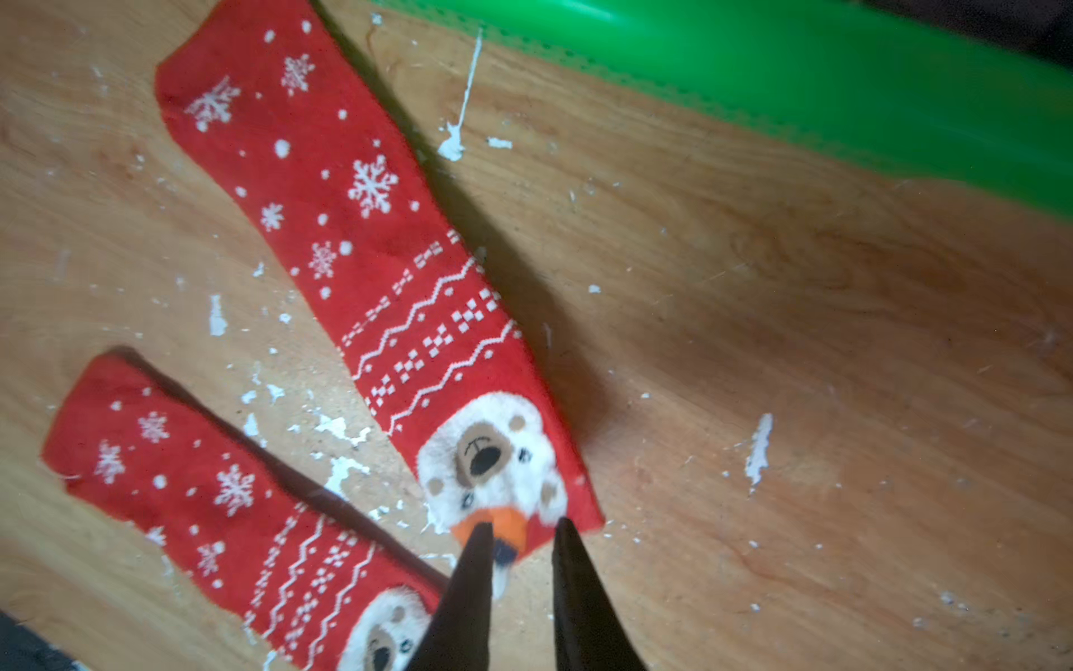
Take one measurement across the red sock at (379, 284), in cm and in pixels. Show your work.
True size ≈ 7.4 cm
Opposite edges: (322, 324), (455, 232)
Size in pixels = √((455 - 322)² + (324 - 232)²) = 162 px
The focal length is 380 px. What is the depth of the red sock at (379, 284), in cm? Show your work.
Depth = focal length × true size / size in pixels = 380 × 7.4 / 162 = 17.4 cm
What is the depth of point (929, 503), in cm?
14.6
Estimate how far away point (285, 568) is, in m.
0.18
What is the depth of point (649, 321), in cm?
15.5
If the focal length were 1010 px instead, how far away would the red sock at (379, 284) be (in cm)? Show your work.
Depth = focal length × true size / size in pixels = 1010 × 7.4 / 162 = 46.1 cm
